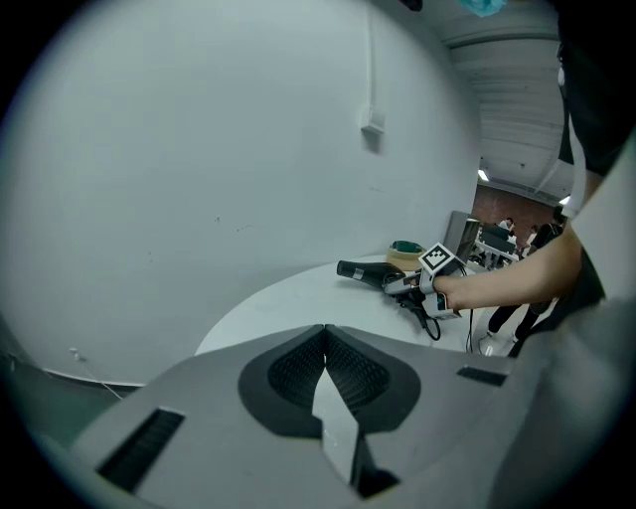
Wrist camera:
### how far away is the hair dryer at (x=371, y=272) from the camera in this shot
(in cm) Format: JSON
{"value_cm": 44.1}

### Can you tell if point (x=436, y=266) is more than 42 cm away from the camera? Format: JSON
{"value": false}

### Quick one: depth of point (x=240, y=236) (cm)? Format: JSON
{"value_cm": 43.2}

